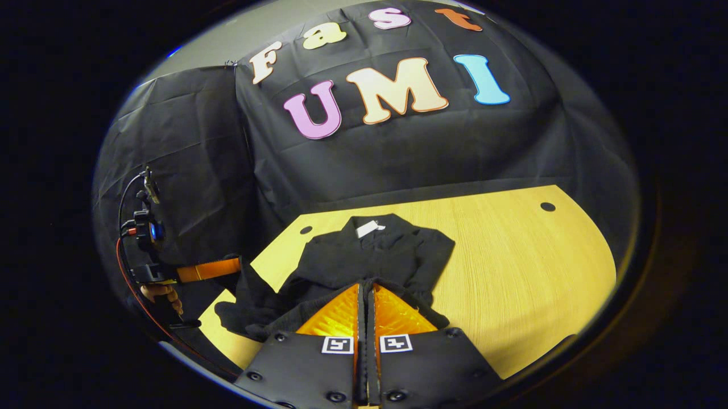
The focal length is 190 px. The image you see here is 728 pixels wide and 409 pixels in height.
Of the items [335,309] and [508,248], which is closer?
[335,309]

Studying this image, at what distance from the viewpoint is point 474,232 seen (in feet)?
1.356

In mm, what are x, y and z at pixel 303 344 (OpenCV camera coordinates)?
(-25, 61, 63)

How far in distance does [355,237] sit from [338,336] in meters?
0.464

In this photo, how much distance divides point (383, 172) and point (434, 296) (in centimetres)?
65.6

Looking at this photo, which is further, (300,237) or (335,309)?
(300,237)

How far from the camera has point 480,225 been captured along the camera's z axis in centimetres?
42.6

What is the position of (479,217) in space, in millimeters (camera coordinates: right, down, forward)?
(337, -17, 457)

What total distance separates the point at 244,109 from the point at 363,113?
0.778m

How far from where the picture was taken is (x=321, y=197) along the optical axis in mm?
994

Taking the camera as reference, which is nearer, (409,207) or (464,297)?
(464,297)

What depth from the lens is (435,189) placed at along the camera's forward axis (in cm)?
77.3

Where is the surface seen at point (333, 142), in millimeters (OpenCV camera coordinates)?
(-125, -416, 791)

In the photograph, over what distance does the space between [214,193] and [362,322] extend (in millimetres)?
991

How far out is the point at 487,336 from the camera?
0.571 feet

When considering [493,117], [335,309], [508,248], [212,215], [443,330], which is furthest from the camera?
[212,215]

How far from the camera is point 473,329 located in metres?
0.199

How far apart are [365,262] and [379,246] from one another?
3.41 inches

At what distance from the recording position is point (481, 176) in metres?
0.663

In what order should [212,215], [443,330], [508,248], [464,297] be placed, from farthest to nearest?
[212,215]
[508,248]
[464,297]
[443,330]

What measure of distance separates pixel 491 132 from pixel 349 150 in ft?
2.065

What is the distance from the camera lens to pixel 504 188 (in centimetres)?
64.6

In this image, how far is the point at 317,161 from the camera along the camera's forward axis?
2.848 ft
